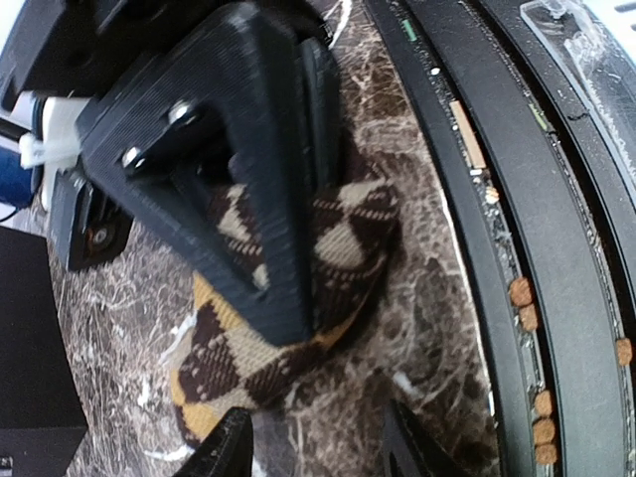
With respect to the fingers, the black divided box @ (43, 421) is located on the left.
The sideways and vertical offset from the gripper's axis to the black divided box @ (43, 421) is 19.1 cm to the left and 9.7 cm down.
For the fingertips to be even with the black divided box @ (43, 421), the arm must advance 3.5 cm.
